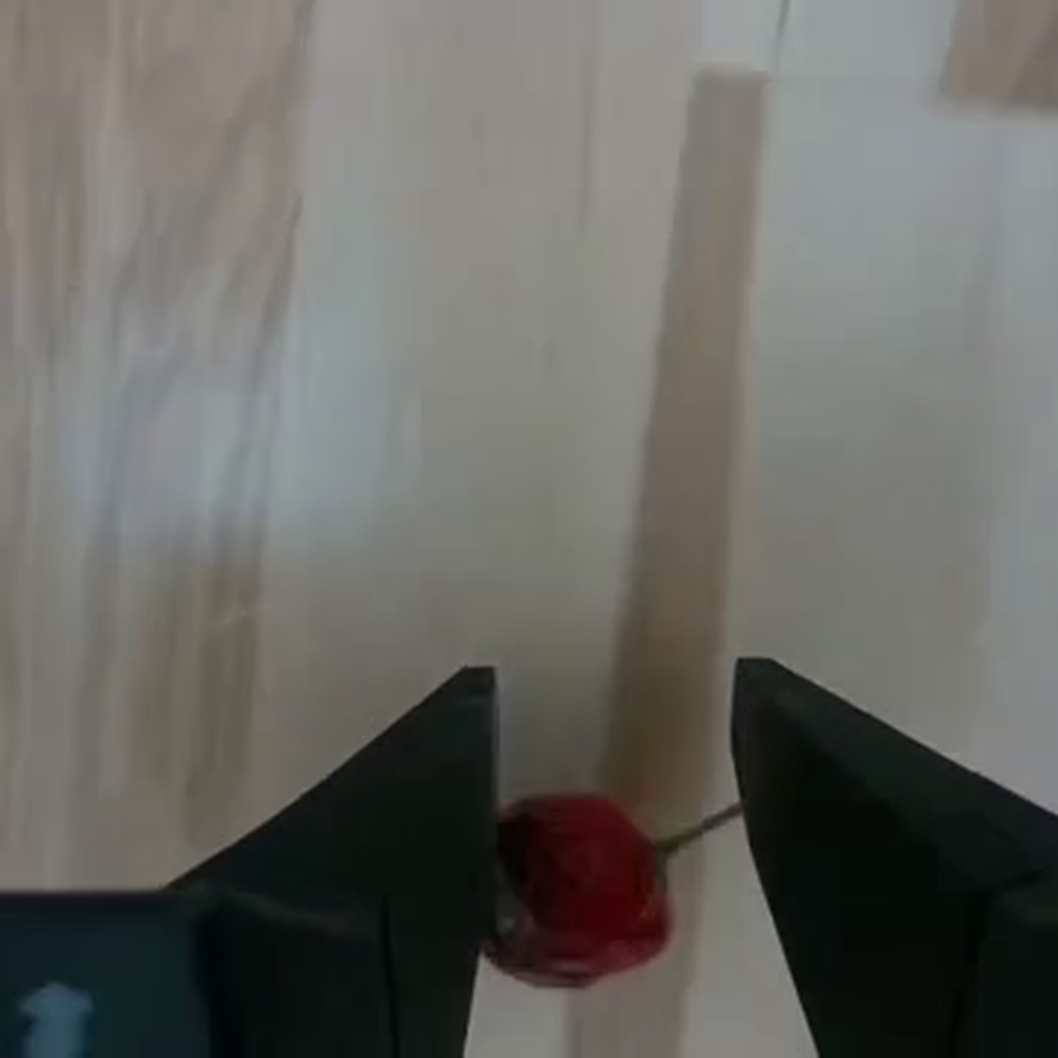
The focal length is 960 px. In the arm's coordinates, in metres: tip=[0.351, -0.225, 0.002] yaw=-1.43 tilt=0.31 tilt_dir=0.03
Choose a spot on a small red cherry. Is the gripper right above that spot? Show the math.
Small red cherry: at (583, 877)
Going straight down, the gripper lands at: (605, 693)
Error right in the image: about -0.004 m
Error up in the image: about -0.017 m
Image right, in the arm's axes = (cos(yaw), sin(yaw)) = (cos(-1.43), sin(-1.43)) = (0.140, -0.990)
Image up, in the arm's axes = (-sin(yaw), cos(yaw)) = (0.990, 0.140)
Move = error right * image right + error up * image up = -0.004 * (0.140, -0.990) + (-0.017) * (0.990, 0.140) = (-0.017, 0.002) m
New position = tip + move = (0.351, -0.225) + (-0.017, 0.002) = (0.334, -0.223) m
Length of the move = sqrt((-0.017)^2 + 0.002^2) = 0.017 m
Lined up (within 0.02 m)? 0.017 < 0.02, so yes
